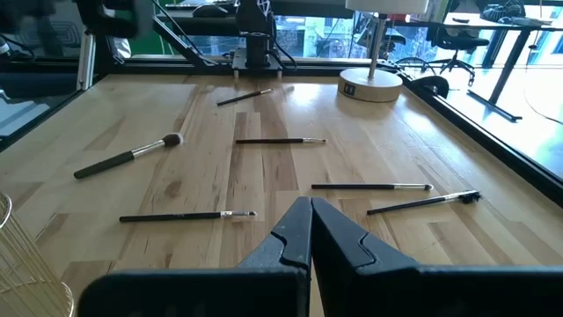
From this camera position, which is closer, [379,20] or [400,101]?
[379,20]

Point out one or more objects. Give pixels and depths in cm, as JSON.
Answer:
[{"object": "brushes", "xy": [186, 216], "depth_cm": 30.5}]

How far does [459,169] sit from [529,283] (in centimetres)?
43.2

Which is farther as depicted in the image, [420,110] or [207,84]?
[207,84]

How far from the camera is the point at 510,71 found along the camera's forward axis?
2750 millimetres

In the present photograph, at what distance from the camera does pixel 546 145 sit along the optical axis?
7.601 ft

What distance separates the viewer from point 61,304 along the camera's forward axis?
0.217m

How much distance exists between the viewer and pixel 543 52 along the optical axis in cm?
313.2

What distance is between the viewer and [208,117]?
1.677 ft

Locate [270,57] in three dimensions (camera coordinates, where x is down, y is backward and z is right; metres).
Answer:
(-0.266, -0.745, -0.041)

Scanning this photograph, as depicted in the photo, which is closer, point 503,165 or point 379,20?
point 503,165

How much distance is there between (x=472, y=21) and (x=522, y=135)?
1078mm

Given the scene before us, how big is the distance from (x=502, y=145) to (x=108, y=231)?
1.799 ft

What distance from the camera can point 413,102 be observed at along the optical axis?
2.022 ft

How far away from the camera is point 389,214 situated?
0.325m

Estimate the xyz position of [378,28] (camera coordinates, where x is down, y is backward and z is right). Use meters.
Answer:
(-0.261, -0.565, 0.185)

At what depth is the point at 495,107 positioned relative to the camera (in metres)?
2.882

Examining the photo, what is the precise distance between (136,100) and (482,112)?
321.9 centimetres
